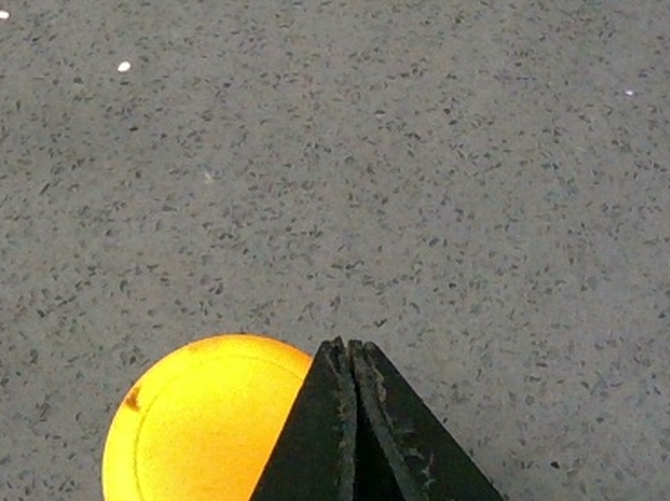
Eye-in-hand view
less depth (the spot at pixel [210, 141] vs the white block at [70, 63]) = White block not visible.
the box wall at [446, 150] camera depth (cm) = Box wall not visible.
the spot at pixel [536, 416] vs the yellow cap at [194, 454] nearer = yellow cap at [194, 454]
